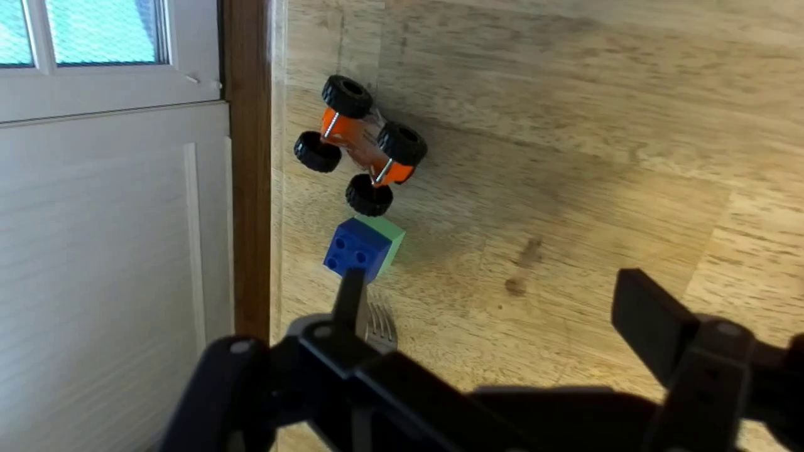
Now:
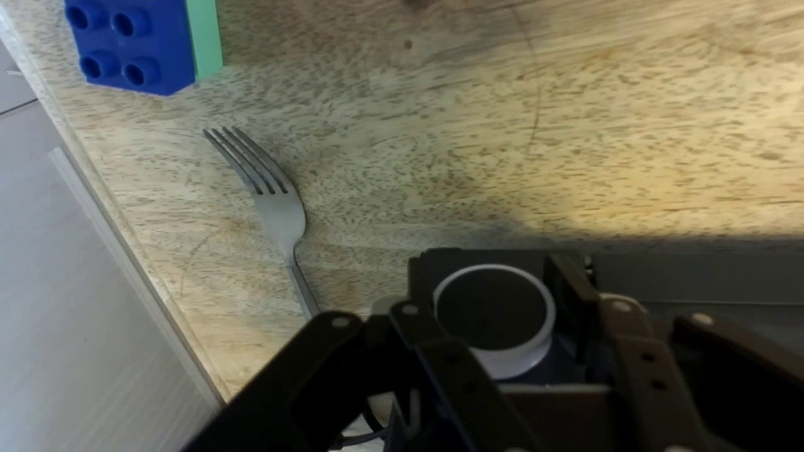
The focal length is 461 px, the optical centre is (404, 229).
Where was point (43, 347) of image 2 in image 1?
[103, 298]
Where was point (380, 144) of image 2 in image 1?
[460, 344]
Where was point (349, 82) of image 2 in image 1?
[457, 307]
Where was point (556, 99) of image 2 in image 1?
[574, 374]
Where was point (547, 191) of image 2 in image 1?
hidden
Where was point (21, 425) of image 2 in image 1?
[56, 356]
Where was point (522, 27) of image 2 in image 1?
[567, 331]
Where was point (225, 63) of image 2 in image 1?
[392, 264]
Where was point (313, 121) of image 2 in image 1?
[426, 314]
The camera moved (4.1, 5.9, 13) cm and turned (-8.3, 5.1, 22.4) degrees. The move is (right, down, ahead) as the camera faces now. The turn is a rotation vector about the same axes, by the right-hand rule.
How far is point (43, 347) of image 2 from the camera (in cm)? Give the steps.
In image 1: (103, 298)
Lens distortion: small
With the camera's turn undone = (103, 298) rotated by (8.3, -5.1, -22.4) degrees = (91, 355)
Disparity in x = 91 - 43 = 48 px
Pixels from centre = 91 - 404 = -313 px
Depth = (focal length * move right - pixels from centre * move ahead) / disparity = (461 * 4.1 - (-313) * 13) / 48 = (1890.1 - (-4069)) / 48 = 5959.1 / 48 = 124.1 cm
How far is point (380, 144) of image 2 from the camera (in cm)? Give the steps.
In image 1: (460, 344)
Lens distortion: small
With the camera's turn undone = (460, 344) rotated by (8.3, -5.1, -22.4) degrees = (444, 255)
Disparity in y = 255 - 144 = 111 px
Pixels from centre = 255 - 229 = 26 px
Depth = (focal length * move down - pixels from centre * move ahead) / disparity = (461 * 5.9 - 26 * 13) / 111 = (2719.9 - 338) / 111 = 2381.9 / 111 = 21.5 cm
